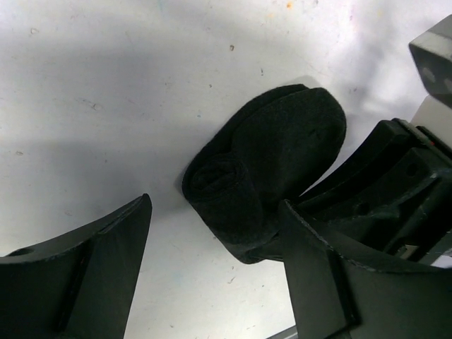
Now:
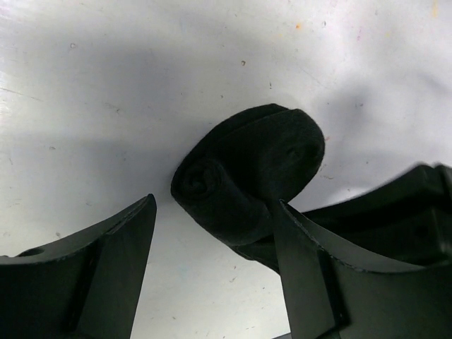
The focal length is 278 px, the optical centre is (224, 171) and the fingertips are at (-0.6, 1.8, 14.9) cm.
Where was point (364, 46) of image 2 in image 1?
[357, 26]
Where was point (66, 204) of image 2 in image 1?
[41, 215]
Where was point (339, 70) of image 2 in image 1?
[332, 53]
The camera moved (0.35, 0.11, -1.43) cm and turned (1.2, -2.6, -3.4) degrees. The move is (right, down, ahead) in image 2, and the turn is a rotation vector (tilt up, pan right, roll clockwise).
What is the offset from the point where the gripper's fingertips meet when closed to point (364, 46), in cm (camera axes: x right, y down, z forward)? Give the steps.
Match in image 1: (357, 26)
Lens distortion: small
Corrected for the turn = (357, 26) rotated by (-1.2, 2.6, 3.4) degrees = (380, 39)
Shift in x = 380 - 364 = 16 px
Pixels from centre = 380 - 224 = 156 px
Depth = (focal length * move right - pixels from centre * move ahead) / shift = (278 * 0.35 - 156 * (-1.43)) / 16 = (97.3 - (-223.08)) / 16 = 320.38 / 16 = 20.0 cm
Right of the camera ≈ 10.2 cm
Down from the camera ≈ -9.1 cm
Offset = (right, down, depth) - fingertips = (10.2, -9.1, 20.0) - (-0.6, 1.8, 14.9) = (10.8, -10.9, 5.1) cm
Would closing now pinch that exact spot? no
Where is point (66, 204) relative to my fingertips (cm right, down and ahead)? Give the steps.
Match in image 1: (41, 215)
Lens distortion: small
Corrected for the turn = (41, 215) rotated by (-1.2, 2.6, 3.4) degrees = (56, 209)
Shift in x = 56 - 66 = -10 px
Pixels from centre = 56 - 224 = -168 px
Depth = (focal length * move right - pixels from centre * move ahead) / shift = (278 * 0.35 - (-168) * (-1.43)) / (-10) = (97.3 - 240.24) / (-10) = -142.94 / (-10) = 14.3 cm
Right of the camera ≈ -8.3 cm
Down from the camera ≈ 1.7 cm
Offset = (right, down, depth) - fingertips = (-8.3, 1.7, 14.3) - (-0.6, 1.8, 14.9) = (-7.7, -0.1, -0.6) cm
Would closing now pinch that exact spot? no
